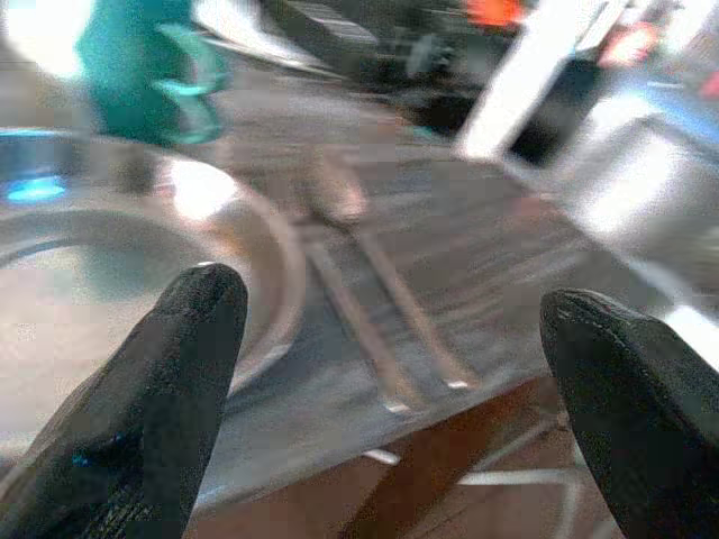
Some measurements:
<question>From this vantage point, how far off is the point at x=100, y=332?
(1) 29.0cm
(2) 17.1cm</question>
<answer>(2)</answer>
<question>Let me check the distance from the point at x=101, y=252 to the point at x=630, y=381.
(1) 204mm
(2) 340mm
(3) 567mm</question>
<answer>(1)</answer>
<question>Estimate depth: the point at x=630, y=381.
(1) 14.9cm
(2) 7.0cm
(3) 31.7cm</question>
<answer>(2)</answer>
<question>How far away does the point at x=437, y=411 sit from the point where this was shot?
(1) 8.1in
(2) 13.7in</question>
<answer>(1)</answer>
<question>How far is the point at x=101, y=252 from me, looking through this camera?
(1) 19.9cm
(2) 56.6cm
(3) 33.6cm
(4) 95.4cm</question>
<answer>(1)</answer>
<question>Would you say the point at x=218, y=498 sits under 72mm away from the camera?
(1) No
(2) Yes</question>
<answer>(1)</answer>
